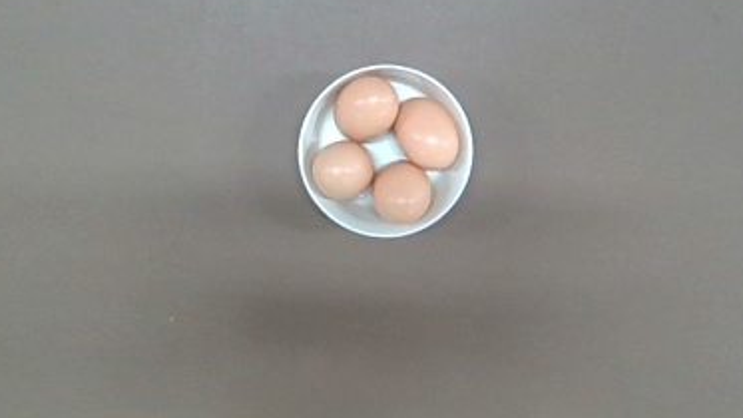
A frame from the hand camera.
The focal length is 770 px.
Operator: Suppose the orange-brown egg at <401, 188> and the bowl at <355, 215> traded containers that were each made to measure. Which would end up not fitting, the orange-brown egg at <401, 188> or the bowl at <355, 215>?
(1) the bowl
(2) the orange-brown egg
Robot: (1) the bowl
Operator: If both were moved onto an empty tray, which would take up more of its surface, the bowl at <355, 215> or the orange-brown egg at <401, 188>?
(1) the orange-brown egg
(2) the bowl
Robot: (2) the bowl
